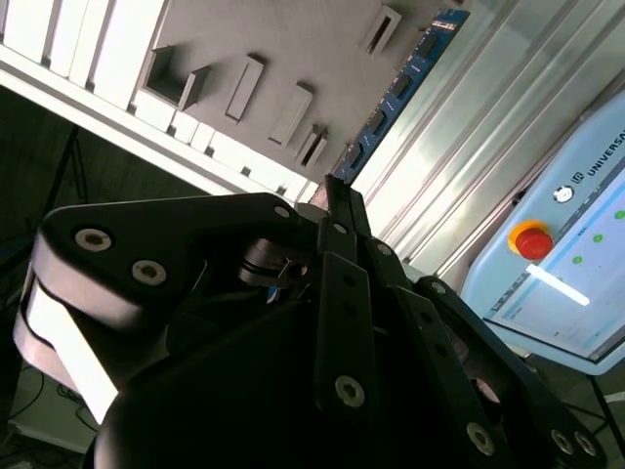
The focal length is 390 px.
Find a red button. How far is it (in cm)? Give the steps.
Position in the image: (534, 243)
Endpoints: (521, 232), (545, 255)
Apparent span = sqrt((545 - 521)**2 + (255 - 232)**2) = 33 px
Physical span ~ 3.0 cm
Depth = focal length * physical span / apparent span = 390 * 3.0 / 33 = 35.5 cm
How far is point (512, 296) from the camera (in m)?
0.41
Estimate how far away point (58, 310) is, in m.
0.07
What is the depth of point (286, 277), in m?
0.11
